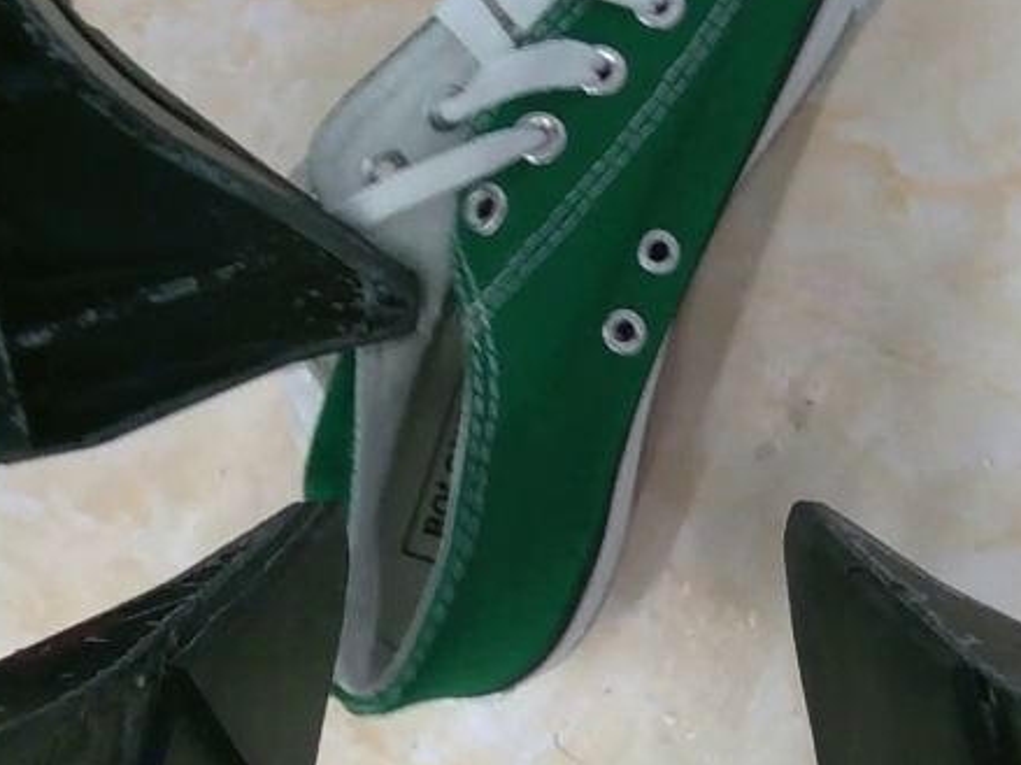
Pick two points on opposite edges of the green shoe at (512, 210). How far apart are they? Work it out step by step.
Actual span ≈ 8.1 cm
Opposite edges: (324, 125), (684, 287)
Apparent span = √((684 − 324)² + (287 − 125)²) = 395 px
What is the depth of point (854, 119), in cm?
23.1
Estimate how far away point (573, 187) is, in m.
0.19
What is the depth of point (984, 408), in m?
0.22
